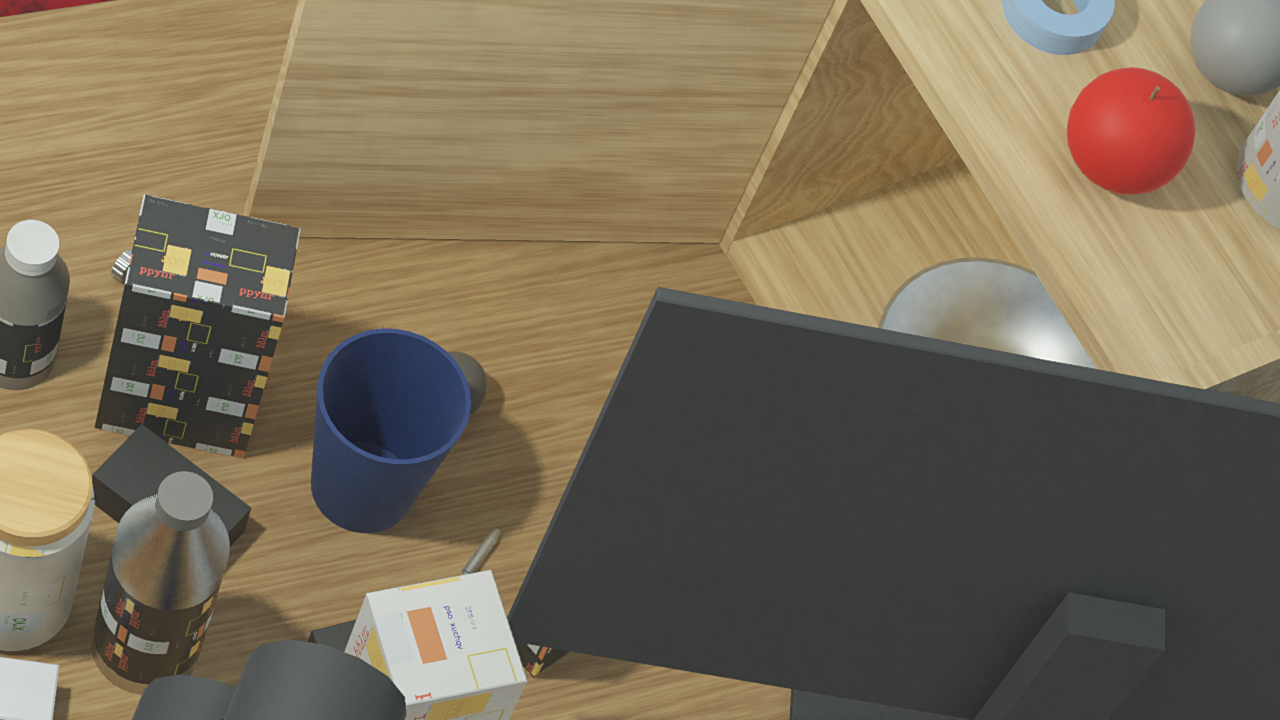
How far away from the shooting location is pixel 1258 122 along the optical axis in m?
2.056

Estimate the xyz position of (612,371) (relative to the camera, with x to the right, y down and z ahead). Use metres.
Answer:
(-0.017, 0.007, 2.283)

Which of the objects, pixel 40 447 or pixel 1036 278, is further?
pixel 1036 278

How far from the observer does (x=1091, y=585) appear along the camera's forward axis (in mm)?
1942

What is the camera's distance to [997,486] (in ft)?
6.096

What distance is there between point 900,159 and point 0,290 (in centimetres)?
61.1

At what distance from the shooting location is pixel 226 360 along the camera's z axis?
209.4 cm

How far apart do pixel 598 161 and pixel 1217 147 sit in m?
0.394

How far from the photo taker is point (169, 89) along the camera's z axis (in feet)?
7.586

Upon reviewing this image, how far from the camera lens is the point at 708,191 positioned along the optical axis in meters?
2.290

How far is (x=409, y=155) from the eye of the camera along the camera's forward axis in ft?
7.246

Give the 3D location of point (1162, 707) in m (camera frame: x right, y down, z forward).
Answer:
(0.300, 0.199, 2.061)

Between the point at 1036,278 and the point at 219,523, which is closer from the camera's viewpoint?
the point at 219,523

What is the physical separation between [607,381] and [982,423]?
1.678 ft

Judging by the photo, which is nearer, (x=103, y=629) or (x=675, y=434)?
(x=675, y=434)

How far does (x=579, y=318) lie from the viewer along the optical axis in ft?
7.537

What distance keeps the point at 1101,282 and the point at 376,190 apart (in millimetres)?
483

